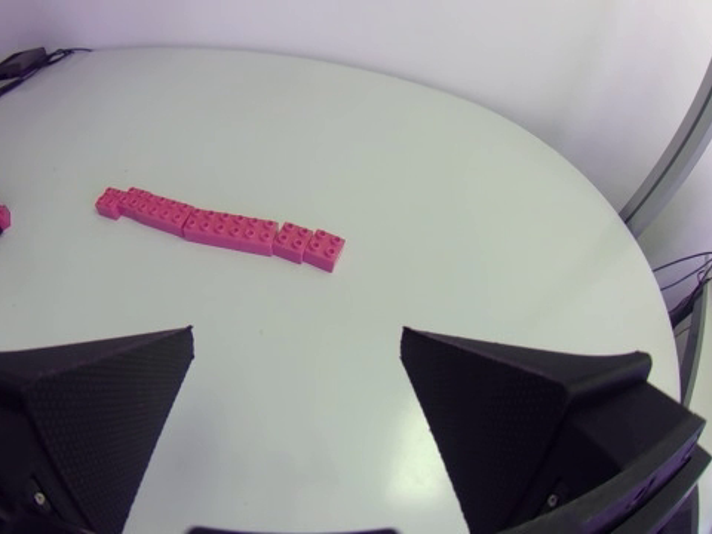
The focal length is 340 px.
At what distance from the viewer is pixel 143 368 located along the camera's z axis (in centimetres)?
7.2

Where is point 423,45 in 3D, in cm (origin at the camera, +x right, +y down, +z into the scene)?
(15.7, -44.7, 57.7)

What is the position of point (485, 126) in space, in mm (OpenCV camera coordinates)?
(263, -266, 589)

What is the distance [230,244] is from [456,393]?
0.929 feet

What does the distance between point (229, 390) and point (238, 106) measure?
44.0 centimetres

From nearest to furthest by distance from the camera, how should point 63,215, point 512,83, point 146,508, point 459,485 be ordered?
1. point 459,485
2. point 146,508
3. point 63,215
4. point 512,83

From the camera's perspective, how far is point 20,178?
0.317m

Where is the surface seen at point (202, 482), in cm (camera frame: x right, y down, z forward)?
(-11.0, 17.1, 20.3)

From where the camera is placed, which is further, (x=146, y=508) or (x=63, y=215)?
(x=63, y=215)

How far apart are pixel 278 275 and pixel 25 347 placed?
0.284 m

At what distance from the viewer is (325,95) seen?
540 millimetres

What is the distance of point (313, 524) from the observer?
0.204m

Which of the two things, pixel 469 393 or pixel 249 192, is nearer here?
pixel 469 393

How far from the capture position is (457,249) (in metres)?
0.387

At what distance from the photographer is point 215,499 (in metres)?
0.198

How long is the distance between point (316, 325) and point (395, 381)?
0.287ft

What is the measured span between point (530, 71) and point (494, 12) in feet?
0.488

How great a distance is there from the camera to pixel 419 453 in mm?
253

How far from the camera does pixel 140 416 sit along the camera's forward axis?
69 millimetres

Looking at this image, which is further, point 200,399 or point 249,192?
point 249,192

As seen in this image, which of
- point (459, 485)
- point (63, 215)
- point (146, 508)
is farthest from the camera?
point (63, 215)

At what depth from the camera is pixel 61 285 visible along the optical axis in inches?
10.11

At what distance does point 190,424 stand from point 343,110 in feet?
1.636
